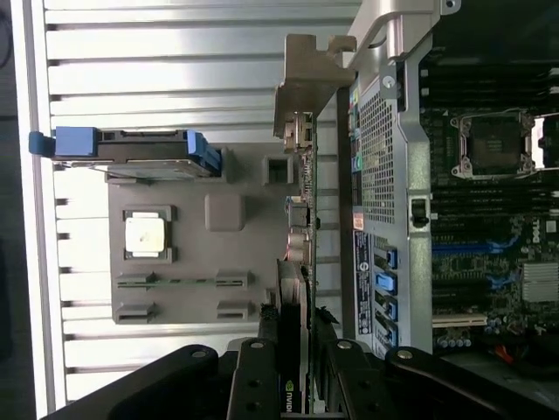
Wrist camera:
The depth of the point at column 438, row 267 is 15.6 inches.
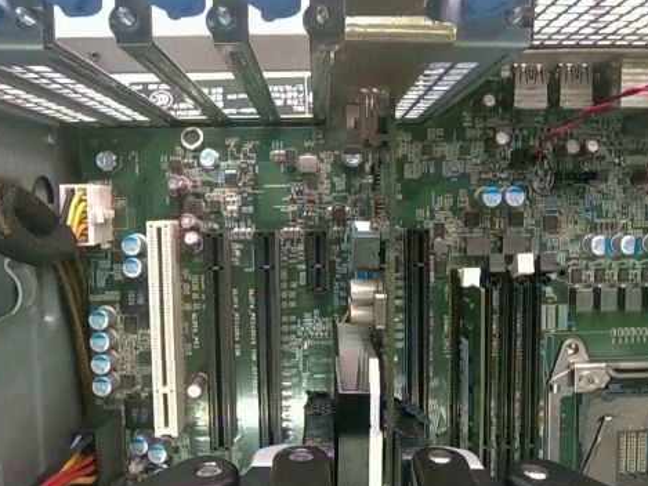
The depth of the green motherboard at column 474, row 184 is 8.8 inches.
